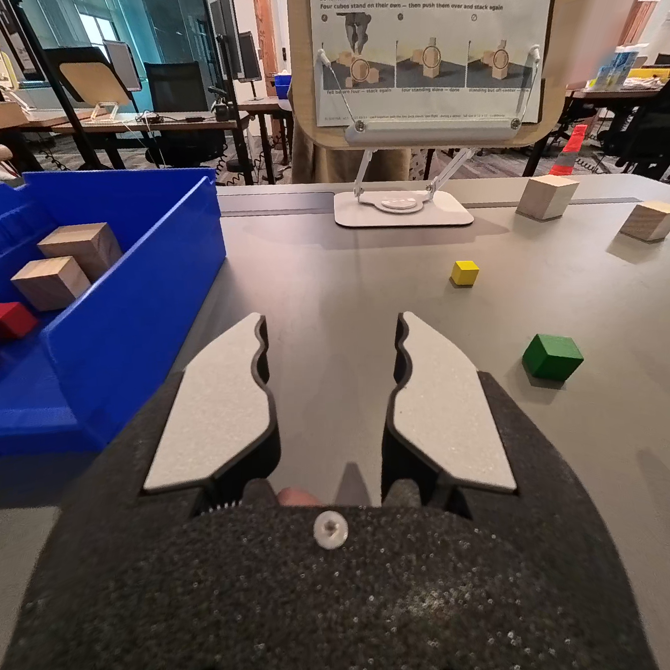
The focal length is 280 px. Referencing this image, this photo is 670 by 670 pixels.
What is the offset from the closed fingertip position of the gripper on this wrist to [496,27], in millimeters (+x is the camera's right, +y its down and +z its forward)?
(191, -352, 187)

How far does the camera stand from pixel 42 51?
2.507ft

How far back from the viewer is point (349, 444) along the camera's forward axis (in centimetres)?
18.8

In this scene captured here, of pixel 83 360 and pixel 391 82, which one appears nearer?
pixel 83 360

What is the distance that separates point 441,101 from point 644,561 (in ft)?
1.469

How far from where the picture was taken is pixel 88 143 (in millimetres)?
903

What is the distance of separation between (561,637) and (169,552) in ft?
0.193

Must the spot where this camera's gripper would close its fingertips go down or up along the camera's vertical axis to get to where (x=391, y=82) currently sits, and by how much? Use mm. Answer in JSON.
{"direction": "up", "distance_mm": 292}

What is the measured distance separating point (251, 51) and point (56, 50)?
143.1 cm

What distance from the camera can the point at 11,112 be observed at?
49.4 centimetres

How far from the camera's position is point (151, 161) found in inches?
88.97

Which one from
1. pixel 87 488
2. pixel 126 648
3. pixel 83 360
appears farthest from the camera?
pixel 83 360

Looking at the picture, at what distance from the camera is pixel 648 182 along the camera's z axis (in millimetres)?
593

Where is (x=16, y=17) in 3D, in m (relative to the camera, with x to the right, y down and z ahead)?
(-0.742, -0.738, 0.654)

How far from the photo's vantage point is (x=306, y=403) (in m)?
0.211

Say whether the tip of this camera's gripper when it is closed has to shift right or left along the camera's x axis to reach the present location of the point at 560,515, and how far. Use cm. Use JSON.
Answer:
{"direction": "right", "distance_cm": 4.5}

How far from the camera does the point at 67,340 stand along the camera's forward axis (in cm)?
13.0

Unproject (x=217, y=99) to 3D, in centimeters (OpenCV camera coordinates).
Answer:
(-90.9, -182.2, 217.6)

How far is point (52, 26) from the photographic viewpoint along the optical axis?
14.216 ft

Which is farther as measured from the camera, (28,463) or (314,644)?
(28,463)

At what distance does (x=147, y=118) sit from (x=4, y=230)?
2347mm

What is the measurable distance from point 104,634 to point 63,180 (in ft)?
1.459

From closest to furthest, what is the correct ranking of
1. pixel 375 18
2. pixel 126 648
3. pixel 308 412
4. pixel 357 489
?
pixel 126 648, pixel 357 489, pixel 308 412, pixel 375 18

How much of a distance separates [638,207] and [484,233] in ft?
0.680

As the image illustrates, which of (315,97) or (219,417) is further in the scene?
(315,97)

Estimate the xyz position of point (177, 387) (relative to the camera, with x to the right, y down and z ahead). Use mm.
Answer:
(-47, 16, 84)

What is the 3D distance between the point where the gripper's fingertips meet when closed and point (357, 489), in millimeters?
106
